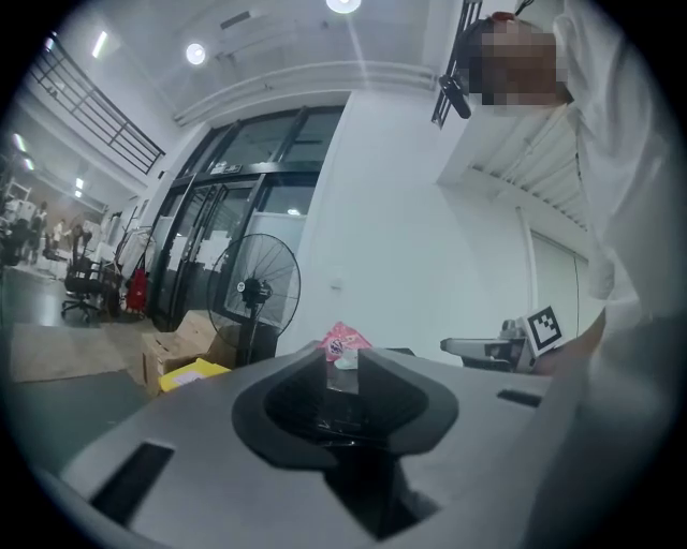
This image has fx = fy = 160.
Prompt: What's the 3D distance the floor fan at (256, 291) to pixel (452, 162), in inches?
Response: 75 inches

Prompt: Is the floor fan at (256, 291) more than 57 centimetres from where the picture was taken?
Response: yes

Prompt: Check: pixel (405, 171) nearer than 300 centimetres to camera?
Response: yes

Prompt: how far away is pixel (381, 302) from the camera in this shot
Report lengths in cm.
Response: 122 centimetres

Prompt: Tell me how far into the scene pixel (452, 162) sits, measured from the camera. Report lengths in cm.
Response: 111 centimetres

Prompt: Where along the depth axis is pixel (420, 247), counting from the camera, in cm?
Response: 129 centimetres

